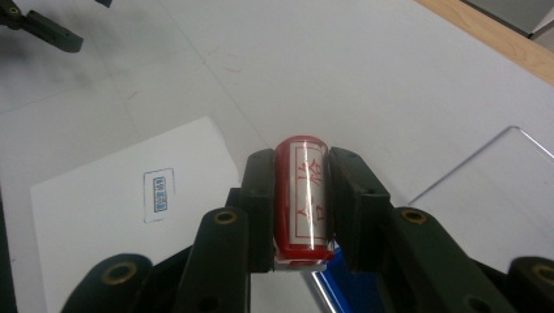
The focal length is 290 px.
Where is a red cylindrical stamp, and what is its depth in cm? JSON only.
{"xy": [302, 240], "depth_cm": 8.3}
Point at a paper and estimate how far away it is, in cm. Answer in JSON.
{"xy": [126, 205], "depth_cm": 21.4}
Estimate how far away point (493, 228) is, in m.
0.21
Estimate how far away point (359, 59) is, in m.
0.32
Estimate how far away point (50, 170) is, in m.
0.23
